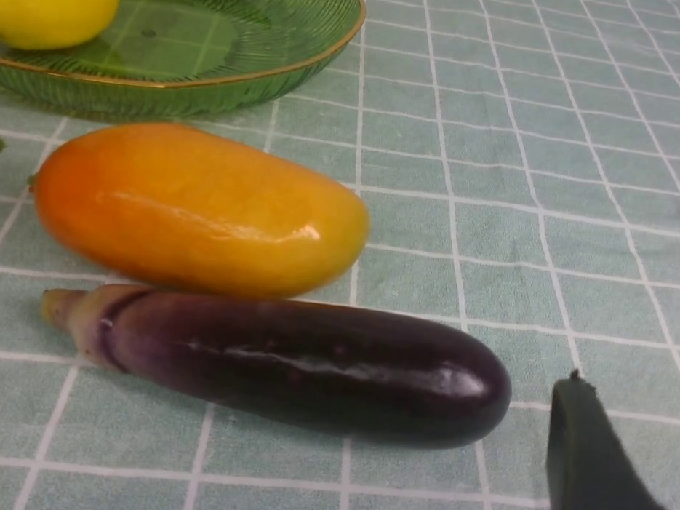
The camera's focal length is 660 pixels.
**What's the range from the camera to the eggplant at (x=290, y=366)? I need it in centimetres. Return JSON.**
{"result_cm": 19.9}

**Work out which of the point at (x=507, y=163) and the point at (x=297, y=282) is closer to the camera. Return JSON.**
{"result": "point at (x=297, y=282)"}

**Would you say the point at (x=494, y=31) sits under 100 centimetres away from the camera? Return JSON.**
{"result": true}

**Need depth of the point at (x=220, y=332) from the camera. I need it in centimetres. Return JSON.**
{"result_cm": 20.5}

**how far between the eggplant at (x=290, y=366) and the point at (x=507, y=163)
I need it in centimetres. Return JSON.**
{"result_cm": 21.5}

